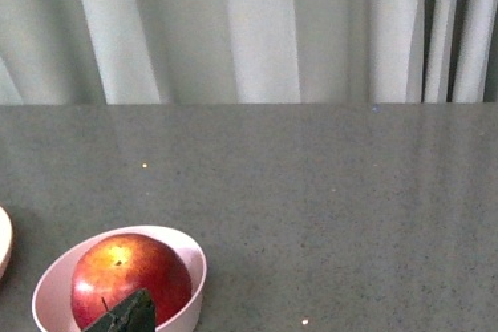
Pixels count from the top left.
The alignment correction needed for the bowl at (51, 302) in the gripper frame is 208 millimeters to the left and 191 millimeters down.
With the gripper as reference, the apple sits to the left.
